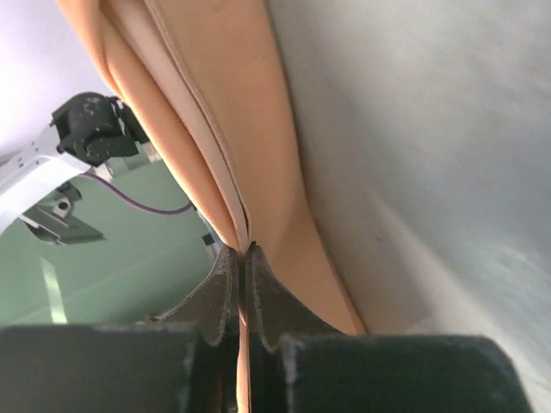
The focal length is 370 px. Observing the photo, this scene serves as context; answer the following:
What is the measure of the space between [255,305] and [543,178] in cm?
6.3

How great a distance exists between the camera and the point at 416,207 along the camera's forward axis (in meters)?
0.113

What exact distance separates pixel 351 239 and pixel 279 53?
8.4 centimetres

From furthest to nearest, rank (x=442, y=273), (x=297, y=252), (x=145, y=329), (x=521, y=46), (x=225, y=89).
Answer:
(x=297, y=252), (x=225, y=89), (x=442, y=273), (x=521, y=46), (x=145, y=329)

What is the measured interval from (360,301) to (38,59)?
0.755 m

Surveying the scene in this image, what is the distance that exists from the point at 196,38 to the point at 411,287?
116 mm

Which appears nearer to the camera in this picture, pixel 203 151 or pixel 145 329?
pixel 145 329

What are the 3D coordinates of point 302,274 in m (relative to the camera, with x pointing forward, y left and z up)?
(0.186, -0.013, -0.033)

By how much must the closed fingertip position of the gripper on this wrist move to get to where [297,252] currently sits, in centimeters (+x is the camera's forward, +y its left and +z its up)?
(3.5, -2.3, -0.6)

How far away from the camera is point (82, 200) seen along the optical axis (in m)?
1.085

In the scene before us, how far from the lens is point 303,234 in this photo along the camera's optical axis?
7.27 inches

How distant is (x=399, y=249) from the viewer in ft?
0.435

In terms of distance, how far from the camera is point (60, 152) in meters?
0.444

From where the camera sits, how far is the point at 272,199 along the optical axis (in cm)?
16.0

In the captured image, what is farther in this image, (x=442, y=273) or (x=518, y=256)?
(x=442, y=273)

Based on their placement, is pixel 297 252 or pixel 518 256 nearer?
pixel 518 256

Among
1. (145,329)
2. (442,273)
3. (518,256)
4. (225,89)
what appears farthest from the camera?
(225,89)

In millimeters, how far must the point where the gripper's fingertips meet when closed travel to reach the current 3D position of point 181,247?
1588

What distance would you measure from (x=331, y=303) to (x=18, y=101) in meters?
0.784

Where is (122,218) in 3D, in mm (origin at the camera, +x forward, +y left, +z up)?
(1383, 588, -48)

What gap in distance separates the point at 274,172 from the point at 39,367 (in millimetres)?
132

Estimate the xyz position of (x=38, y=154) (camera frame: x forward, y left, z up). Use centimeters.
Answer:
(44.8, 30.2, 6.6)

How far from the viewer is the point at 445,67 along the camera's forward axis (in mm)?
82

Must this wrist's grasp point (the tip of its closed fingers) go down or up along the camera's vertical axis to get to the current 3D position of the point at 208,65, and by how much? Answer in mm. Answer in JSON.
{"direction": "up", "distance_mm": 67}

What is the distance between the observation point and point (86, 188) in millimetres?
1064

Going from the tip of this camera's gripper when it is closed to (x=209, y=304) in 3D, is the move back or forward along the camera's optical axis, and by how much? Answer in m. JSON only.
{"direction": "back", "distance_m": 0.065}

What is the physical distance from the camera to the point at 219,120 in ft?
0.438
